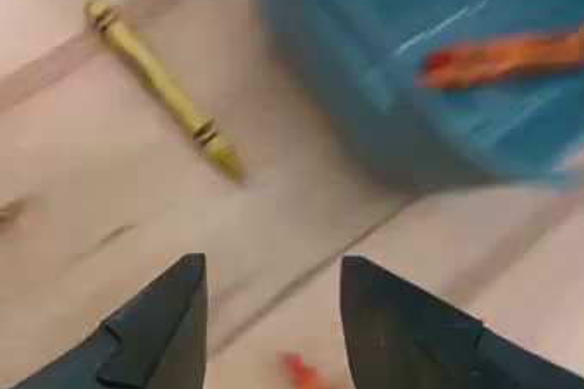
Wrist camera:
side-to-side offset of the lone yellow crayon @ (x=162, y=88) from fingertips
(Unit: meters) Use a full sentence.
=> The off-center distance of the lone yellow crayon @ (x=162, y=88) from the gripper centerline is 0.04 meters left.
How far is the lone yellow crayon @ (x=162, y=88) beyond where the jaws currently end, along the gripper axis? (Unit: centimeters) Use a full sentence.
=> To be level with the lone yellow crayon @ (x=162, y=88), the gripper must still advance 12 centimeters.
